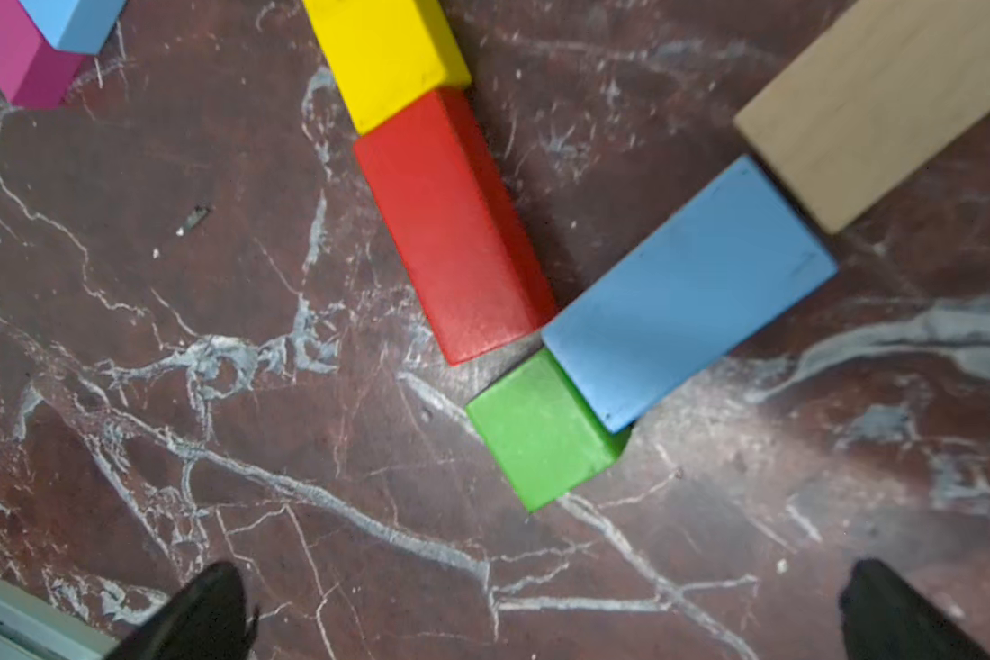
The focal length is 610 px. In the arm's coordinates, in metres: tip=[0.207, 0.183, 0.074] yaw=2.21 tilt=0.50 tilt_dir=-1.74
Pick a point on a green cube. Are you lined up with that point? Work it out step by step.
Green cube: pixel (543, 423)
Where the gripper would land: (623, 449)
Gap right in the image ≈ -0.020 m
Gap up in the image ≈ 0.004 m
Image right, in the arm's axes = (cos(yaw), sin(yaw)) = (cos(2.21), sin(2.21)) = (-0.597, 0.803)
Image up, in the arm's axes = (-sin(yaw), cos(yaw)) = (-0.803, -0.597)
Move = gap right * image right + gap up * image up = -0.020 * (-0.597, 0.803) + 0.004 * (-0.803, -0.597) = (0.009, -0.018) m
Target = tip + move = (0.207, 0.183) + (0.009, -0.018) = (0.216, 0.165) m
Distance to move = sqrt(0.009^2 + (-0.018)^2) = 0.02012 m
Lined up (within 0.02 m)? 0.02012 >= 0.02, so no
